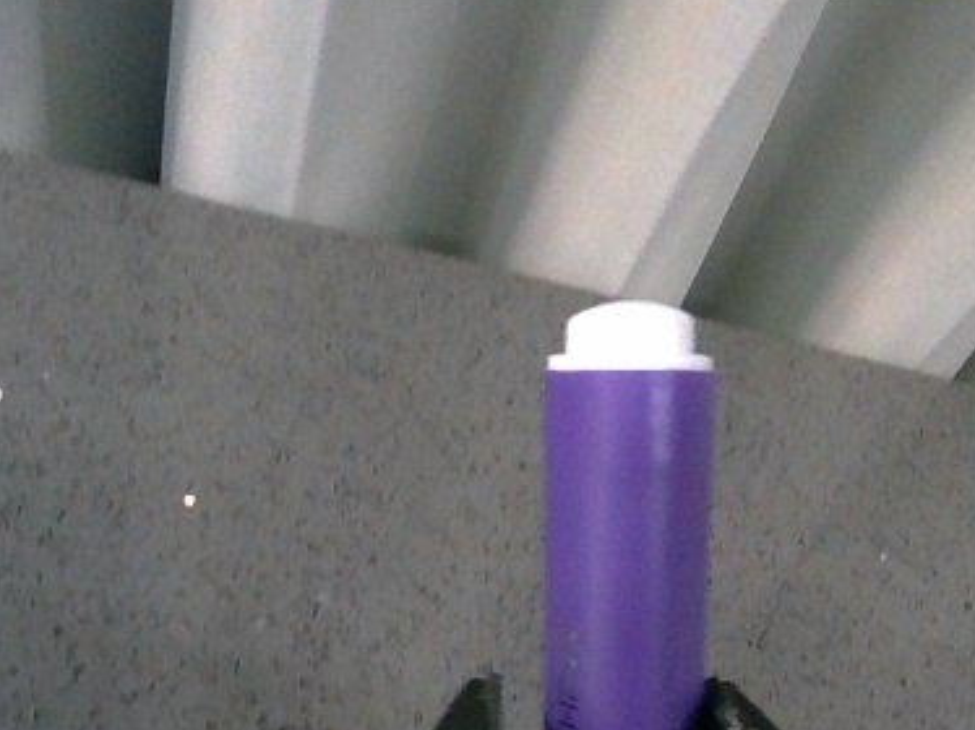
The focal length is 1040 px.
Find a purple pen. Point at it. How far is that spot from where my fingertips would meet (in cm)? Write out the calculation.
Where the fingertips would meet: pixel (587, 720), depth ≈ 10.2 cm
Purple pen: pixel (632, 394), depth ≈ 8.7 cm
Ahead = object depth - fingertip depth = 8.7 - 10.2 = -1.5 cm
Right of the fingertips ≈ 0.3 cm
Down from the fingertips ≈ -3.0 cm
Total distance = √(ahead² + right² + down²) = √((-1.5)² + 0.3² + (-3.0)²) = 3.4 cm
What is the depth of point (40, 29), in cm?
32.8
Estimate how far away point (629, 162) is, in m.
0.363
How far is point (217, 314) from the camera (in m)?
0.320
